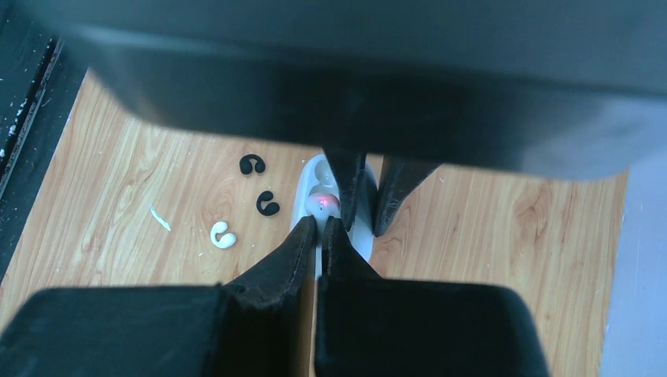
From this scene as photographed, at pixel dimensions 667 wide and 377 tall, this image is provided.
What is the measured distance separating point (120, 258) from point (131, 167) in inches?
3.58

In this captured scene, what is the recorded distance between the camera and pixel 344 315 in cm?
3.2

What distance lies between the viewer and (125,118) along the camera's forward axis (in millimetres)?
343

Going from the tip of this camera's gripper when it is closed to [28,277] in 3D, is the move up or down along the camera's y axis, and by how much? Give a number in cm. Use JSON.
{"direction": "down", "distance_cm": 6.8}

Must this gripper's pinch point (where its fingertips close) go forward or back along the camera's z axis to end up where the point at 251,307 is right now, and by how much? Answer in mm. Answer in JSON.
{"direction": "back", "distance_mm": 107}

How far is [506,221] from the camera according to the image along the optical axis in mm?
439

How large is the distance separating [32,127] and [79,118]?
4.4 cm

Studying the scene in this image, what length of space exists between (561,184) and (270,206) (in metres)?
0.397

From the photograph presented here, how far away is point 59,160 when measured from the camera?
326 mm

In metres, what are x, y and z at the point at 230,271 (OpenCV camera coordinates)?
(-0.106, 0.090, 0.356)

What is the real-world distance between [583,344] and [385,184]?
50.3 cm

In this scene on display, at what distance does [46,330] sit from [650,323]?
0.598 meters

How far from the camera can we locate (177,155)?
0.352 m

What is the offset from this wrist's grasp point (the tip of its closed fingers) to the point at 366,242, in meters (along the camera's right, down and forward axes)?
(0.023, 0.009, 0.014)

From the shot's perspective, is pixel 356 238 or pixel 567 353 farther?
pixel 567 353

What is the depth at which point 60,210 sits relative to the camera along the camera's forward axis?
0.324m

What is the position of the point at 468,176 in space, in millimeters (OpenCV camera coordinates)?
(177, -13, 431)

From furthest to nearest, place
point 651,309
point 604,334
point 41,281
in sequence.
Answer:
point 604,334 → point 651,309 → point 41,281

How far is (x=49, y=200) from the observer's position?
32.2 centimetres

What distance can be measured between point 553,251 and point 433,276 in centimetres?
18.2

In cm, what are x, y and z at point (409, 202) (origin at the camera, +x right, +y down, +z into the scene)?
(9.6, 1.9, 41.0)

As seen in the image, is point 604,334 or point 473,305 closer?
point 473,305

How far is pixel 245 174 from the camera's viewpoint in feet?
1.201

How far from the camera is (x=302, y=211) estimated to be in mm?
163

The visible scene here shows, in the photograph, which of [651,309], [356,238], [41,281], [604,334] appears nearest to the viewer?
[356,238]

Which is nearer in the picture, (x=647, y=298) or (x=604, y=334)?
(x=647, y=298)

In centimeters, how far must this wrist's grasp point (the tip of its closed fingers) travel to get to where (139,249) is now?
26.8
